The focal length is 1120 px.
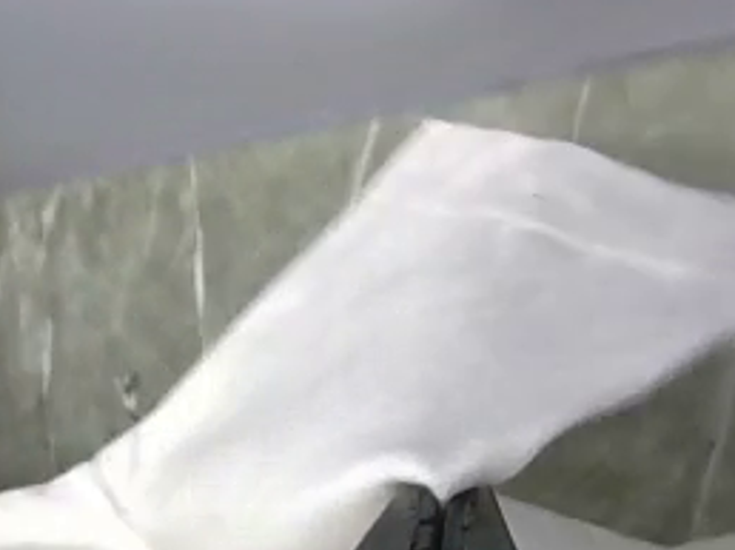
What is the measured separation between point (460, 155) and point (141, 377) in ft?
0.582

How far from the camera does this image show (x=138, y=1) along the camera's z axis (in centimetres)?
29.3

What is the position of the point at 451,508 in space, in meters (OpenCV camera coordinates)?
(0.010, 0.027, 0.129)

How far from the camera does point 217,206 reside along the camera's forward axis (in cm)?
42.6

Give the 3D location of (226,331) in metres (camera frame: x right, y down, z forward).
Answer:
(-0.050, 0.021, 0.416)

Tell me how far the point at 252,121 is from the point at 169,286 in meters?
0.084

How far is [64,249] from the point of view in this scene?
0.488m

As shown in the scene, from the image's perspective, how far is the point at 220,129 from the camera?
0.405 m

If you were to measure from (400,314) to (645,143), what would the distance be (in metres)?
0.086

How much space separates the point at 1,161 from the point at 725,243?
11.79 inches

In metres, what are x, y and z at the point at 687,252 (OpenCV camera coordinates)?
(0.082, -0.006, 0.281)

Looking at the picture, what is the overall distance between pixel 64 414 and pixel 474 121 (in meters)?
0.227

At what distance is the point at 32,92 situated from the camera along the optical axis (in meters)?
0.372

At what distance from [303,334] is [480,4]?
4.78 inches

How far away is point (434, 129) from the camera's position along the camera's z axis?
0.346 meters

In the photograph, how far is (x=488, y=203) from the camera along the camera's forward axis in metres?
0.320

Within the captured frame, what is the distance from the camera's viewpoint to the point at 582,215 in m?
0.300

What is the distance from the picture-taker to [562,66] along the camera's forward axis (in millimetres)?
325
